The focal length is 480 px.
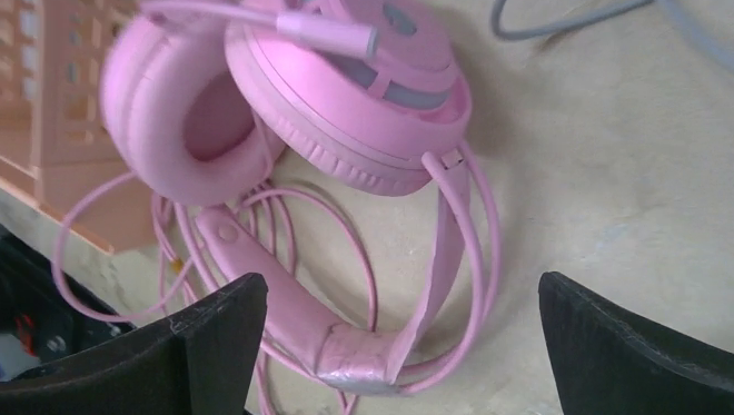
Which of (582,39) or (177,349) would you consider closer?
(177,349)

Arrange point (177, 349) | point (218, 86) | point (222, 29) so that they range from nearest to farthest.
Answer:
point (177, 349) < point (222, 29) < point (218, 86)

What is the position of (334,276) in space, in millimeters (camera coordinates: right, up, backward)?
(-20, -43, -300)

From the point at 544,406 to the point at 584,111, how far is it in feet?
0.503

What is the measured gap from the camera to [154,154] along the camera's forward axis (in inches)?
8.62

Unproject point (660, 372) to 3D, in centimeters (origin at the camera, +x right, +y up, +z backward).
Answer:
(4.8, -2.7, -7.4)

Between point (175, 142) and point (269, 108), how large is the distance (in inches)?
2.66

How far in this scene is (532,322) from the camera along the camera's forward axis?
0.242 metres

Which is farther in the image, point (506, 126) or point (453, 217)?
point (506, 126)

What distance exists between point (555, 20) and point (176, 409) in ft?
0.698

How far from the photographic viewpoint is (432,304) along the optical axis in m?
0.217

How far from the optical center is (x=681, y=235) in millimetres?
202

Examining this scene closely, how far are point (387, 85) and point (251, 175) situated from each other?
0.419 ft

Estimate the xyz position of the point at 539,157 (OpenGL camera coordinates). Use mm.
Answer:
(84, 24, -228)

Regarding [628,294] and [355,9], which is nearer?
[355,9]

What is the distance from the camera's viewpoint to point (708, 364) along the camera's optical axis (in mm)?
71

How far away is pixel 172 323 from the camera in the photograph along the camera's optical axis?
0.104 meters

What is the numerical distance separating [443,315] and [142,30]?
19.7 centimetres

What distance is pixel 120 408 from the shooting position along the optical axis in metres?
0.075

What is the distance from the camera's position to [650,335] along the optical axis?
0.087 metres

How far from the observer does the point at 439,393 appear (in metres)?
0.276

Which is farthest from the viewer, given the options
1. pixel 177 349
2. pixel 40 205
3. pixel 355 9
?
pixel 40 205

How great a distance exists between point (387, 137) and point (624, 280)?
5.34 inches
